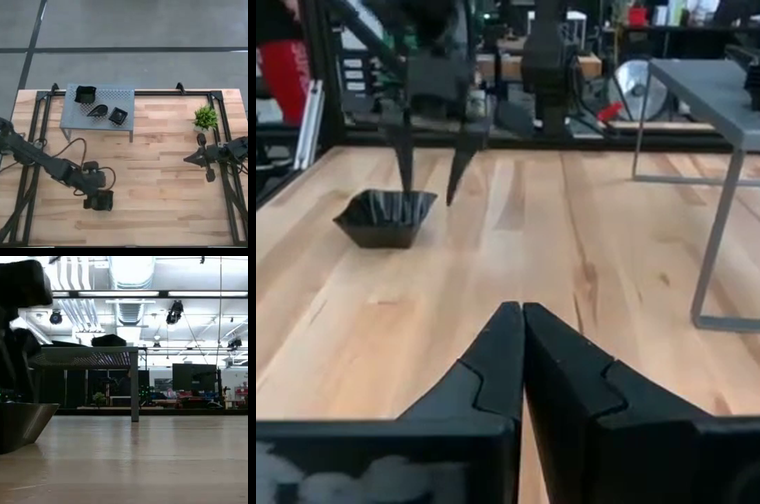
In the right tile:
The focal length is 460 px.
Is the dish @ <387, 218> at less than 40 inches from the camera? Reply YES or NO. YES
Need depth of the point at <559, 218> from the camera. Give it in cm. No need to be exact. 53 centimeters
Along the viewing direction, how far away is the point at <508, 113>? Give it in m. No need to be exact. 0.48 meters
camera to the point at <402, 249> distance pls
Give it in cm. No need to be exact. 46 centimeters
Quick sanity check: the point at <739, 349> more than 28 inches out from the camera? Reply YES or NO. NO
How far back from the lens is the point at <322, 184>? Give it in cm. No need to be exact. 62 centimeters
